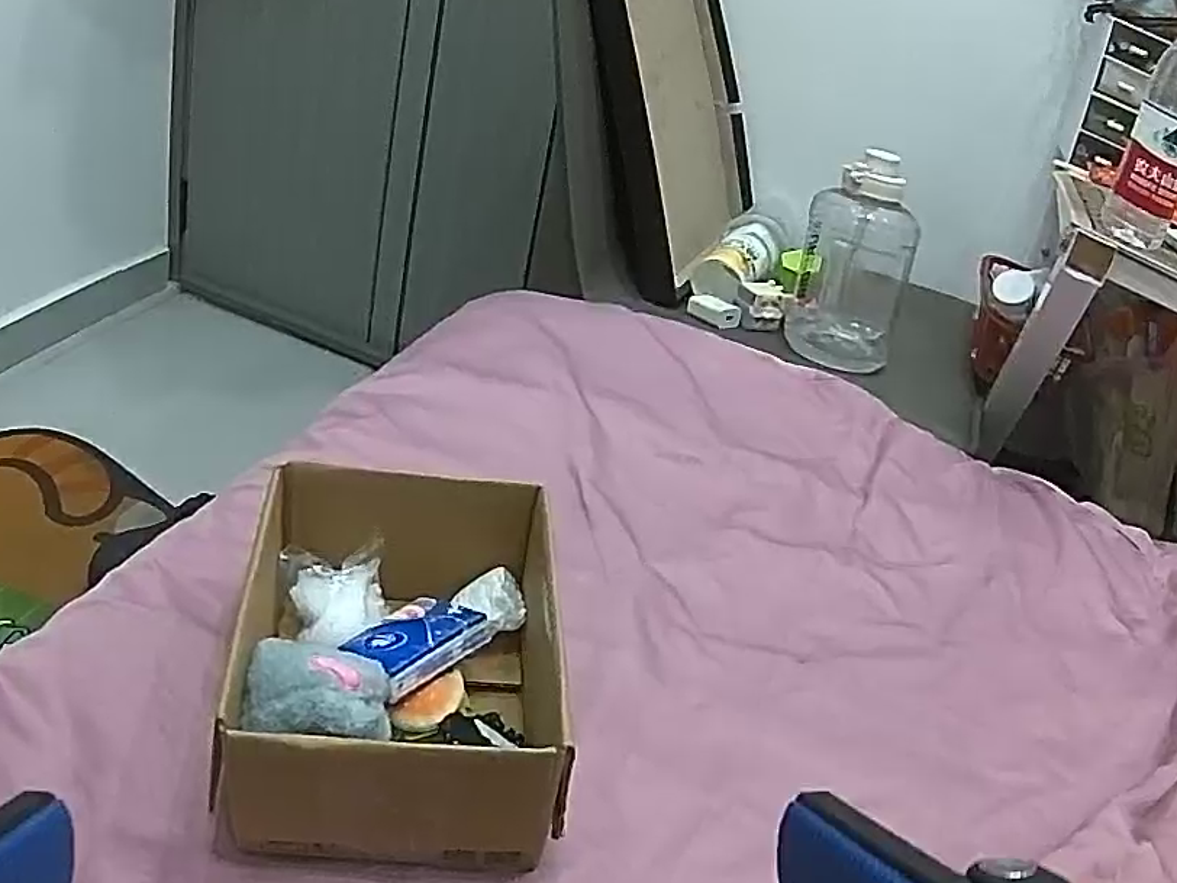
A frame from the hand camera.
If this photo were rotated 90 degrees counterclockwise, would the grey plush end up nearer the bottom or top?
bottom

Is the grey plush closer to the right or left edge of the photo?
left

